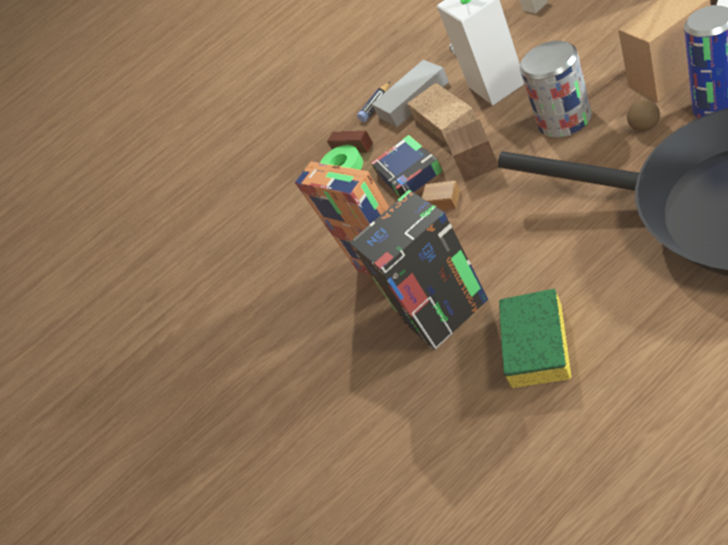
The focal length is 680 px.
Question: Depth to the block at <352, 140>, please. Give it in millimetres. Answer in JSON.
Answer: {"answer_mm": 1078}

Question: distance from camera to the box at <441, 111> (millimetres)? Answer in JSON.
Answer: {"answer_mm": 1020}

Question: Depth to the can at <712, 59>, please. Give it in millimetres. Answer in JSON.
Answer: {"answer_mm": 757}

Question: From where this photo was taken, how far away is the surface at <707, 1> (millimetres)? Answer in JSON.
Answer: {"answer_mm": 827}

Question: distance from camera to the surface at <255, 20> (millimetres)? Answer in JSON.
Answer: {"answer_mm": 1587}

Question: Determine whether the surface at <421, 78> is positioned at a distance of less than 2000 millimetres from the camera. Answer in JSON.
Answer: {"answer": true}

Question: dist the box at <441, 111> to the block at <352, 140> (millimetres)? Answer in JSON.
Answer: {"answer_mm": 151}

